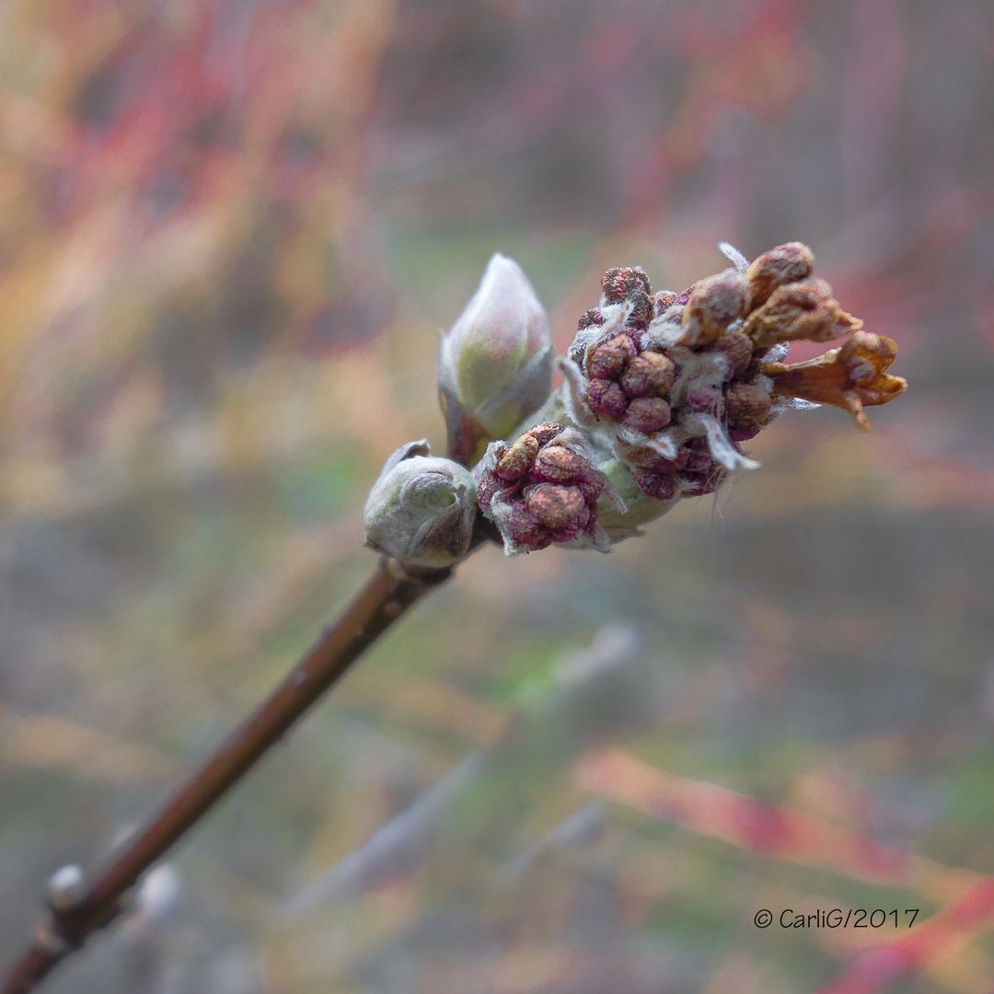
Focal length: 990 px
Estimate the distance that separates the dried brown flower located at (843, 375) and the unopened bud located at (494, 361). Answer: Roughly 23 millimeters.
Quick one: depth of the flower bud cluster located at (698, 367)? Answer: Roughly 54 millimeters.
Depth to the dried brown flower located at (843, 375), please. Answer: Roughly 56 millimeters.
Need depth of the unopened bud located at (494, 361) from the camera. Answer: Roughly 66 millimeters.
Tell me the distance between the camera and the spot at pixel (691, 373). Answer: Roughly 54 millimeters.
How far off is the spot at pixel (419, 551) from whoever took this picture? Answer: Roughly 61 millimeters.
